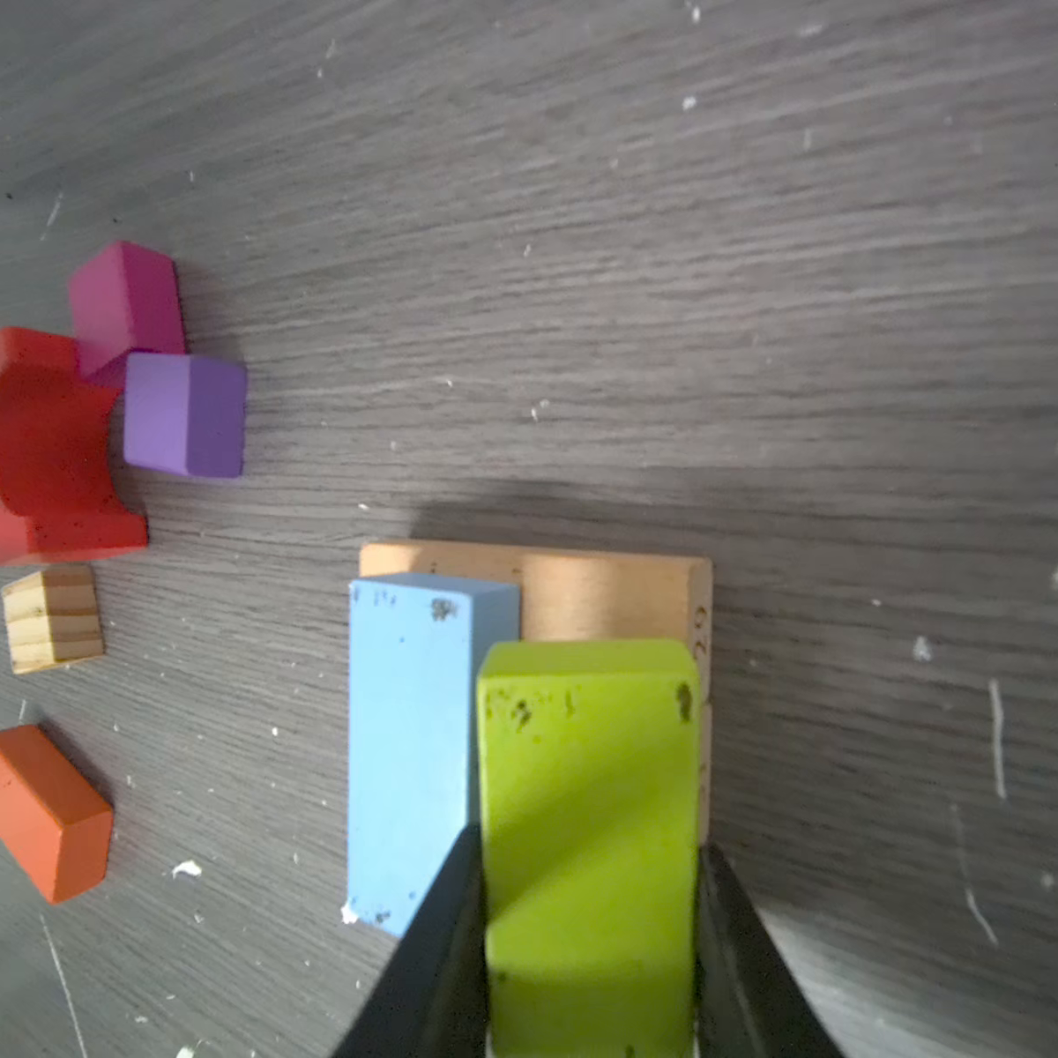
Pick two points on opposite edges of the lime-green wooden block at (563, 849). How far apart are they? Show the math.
Actual size ≈ 2.9 cm
Opposite edges: (483, 849), (696, 849)
Size in the image = 696 - 483 = 213 px
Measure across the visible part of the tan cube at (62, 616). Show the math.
Actual size ≈ 3.1 cm
Opposite edges: (6, 625), (97, 611)
Size in the image = √((97 - 6)² + (625 - 611)²) = 92 px
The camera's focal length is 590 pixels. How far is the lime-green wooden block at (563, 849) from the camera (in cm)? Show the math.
Depth = focal length × actual size / size in the image = 590 × 2.9 / 213 = 8.0 cm
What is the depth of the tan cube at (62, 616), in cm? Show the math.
Depth = focal length × actual size / size in the image = 590 × 3.1 / 92 = 19.9 cm
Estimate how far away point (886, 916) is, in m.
0.098
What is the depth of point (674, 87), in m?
0.109
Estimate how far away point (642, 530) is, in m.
0.115
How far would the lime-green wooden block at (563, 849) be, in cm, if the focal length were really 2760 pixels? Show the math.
Depth = focal length × actual size / size in the image = 2760 × 2.9 / 213 = 37.6 cm
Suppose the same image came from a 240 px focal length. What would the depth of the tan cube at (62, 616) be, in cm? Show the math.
Depth = focal length × actual size / size in the image = 240 × 3.1 / 92 = 8.1 cm
